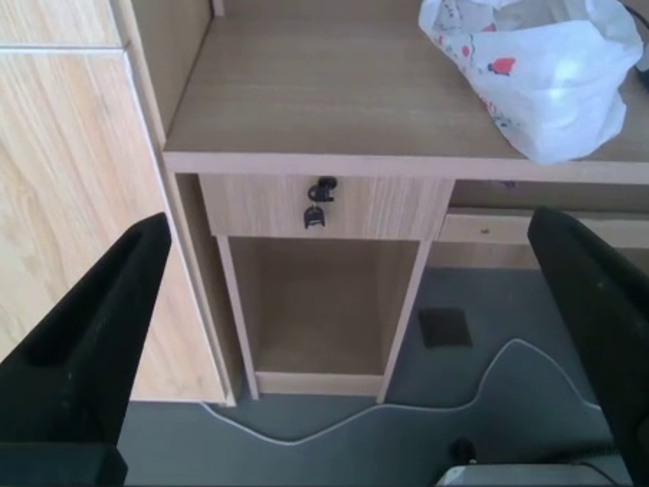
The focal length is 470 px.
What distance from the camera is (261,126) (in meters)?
0.522

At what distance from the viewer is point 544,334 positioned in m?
1.141

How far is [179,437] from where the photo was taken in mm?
972

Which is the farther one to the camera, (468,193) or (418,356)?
(418,356)

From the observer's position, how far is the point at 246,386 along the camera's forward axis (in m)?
1.043

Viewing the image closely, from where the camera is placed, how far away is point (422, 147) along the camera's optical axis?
507mm

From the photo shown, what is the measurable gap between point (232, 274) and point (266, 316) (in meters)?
0.343

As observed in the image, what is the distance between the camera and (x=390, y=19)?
2.286ft

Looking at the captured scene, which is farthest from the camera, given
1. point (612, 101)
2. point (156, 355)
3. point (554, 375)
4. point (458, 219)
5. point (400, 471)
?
point (554, 375)

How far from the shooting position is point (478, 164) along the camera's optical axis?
503mm

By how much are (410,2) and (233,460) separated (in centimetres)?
90.1

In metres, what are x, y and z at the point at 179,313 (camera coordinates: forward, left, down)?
(0.707, 0.221, 0.107)

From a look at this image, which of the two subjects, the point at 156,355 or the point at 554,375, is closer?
the point at 156,355

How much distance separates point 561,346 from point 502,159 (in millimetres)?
800

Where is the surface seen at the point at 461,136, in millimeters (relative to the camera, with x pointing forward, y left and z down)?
(522, -149, -116)

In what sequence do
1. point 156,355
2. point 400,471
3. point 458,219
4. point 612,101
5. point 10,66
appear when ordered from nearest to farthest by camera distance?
point 10,66, point 612,101, point 458,219, point 156,355, point 400,471

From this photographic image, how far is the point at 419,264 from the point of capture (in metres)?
0.670

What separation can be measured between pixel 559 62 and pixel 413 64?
0.701 feet

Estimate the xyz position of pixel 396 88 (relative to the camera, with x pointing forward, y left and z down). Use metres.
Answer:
(0.580, -0.087, -0.188)

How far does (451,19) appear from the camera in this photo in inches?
24.49

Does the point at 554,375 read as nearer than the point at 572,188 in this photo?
No

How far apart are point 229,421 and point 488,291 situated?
70.1 cm

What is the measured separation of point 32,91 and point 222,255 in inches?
12.01
